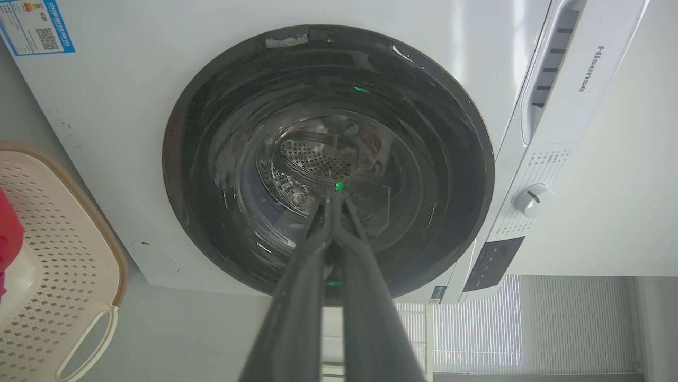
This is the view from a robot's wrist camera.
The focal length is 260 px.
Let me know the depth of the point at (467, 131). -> about 34.1 cm
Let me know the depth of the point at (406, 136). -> about 36.8 cm
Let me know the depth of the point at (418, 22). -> about 30.4 cm
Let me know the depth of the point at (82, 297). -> about 40.7 cm
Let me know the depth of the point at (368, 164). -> about 44.6 cm
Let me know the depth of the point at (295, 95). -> about 34.0 cm
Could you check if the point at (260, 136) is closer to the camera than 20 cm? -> no
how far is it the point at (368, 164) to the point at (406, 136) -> about 9.6 cm
